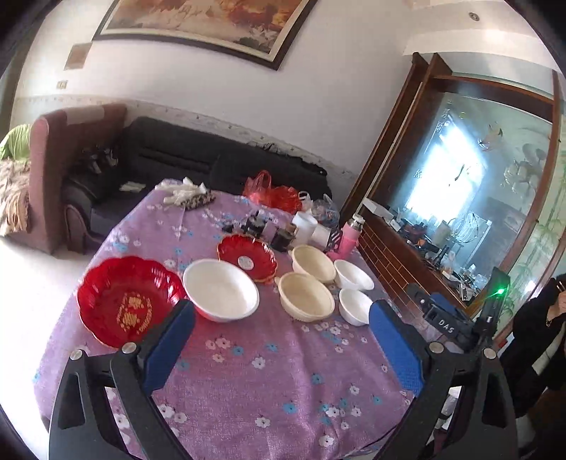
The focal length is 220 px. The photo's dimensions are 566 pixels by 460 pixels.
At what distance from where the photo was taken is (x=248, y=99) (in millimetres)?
1557

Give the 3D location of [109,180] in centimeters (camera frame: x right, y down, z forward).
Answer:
(-113.2, -37.6, 105.4)

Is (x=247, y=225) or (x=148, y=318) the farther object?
(x=247, y=225)

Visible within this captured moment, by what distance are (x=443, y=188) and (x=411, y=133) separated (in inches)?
21.57

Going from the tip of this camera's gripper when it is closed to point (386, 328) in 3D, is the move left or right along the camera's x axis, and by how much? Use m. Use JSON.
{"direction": "right", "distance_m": 0.052}

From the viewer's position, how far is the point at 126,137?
122.5 cm

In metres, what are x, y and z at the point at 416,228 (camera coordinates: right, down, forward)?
(0.926, -0.072, 1.305)

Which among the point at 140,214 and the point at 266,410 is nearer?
the point at 266,410

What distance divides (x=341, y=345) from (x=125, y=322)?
1.493 feet

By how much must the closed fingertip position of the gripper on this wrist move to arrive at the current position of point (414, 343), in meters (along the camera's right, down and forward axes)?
(0.057, 0.010, -0.058)

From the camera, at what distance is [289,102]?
5.376 ft

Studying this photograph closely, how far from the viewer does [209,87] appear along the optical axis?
55.92 inches

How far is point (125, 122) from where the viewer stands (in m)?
1.339

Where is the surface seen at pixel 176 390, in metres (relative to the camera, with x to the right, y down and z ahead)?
(-0.155, 0.221, 0.232)

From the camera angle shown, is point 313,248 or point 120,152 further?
point 120,152

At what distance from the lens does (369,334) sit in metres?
0.522

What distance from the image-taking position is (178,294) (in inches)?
13.81

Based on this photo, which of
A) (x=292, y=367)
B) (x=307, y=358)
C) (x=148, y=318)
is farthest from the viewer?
(x=307, y=358)

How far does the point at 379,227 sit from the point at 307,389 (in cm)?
141.5

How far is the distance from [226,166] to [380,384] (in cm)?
161.7

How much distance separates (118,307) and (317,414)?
0.394 m

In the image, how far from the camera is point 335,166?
2.063 m

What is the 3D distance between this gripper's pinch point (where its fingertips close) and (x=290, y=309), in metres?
0.346

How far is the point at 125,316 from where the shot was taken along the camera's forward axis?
284 mm

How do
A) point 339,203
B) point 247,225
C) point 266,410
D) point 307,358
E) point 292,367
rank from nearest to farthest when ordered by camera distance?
point 266,410 < point 292,367 < point 307,358 < point 247,225 < point 339,203

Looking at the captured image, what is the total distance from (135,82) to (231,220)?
174.8 centimetres

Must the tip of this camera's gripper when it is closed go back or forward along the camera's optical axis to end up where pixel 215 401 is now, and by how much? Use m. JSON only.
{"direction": "forward", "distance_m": 0.116}
